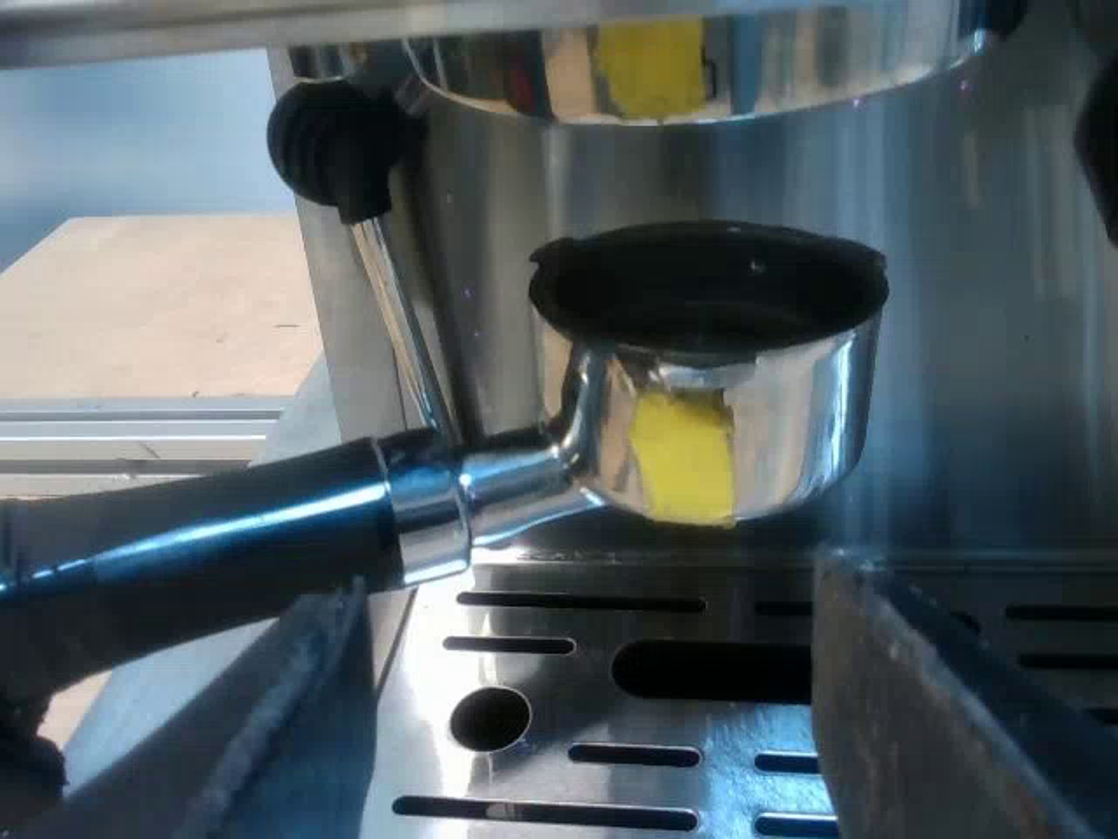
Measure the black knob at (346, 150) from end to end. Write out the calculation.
Physical span ≈ 2.7 cm
Opposite edges: (268, 128), (394, 164)
Span in pixels = √((394 − 268)² + (164 − 128)²) = 131 px
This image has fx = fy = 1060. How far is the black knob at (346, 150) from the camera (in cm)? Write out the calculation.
Depth = focal length × physical span / span in pixels = 1060 × 2.7 / 131 = 21.8 cm
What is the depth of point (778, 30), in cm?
12.9
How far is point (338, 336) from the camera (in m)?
0.28
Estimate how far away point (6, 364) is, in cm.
53.6
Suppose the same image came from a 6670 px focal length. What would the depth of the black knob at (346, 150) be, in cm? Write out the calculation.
Depth = focal length × physical span / span in pixels = 6670 × 2.7 / 131 = 137.5 cm
